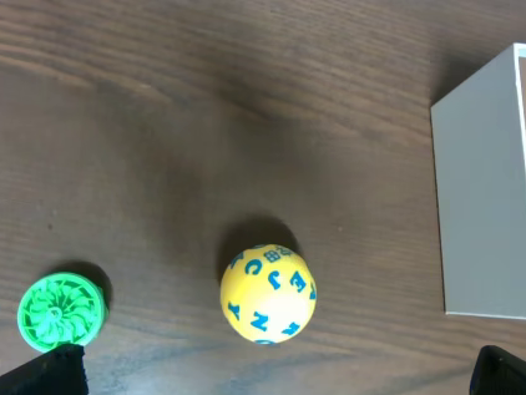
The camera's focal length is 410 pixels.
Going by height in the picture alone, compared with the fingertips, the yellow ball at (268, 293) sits higher.
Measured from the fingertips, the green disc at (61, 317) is 20.8 centimeters away.
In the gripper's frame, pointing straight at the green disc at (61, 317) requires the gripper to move down.
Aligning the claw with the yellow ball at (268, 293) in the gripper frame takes 0.2 centimeters to the left and 7.6 centimeters down.
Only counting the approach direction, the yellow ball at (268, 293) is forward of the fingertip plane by 13.5 centimeters.
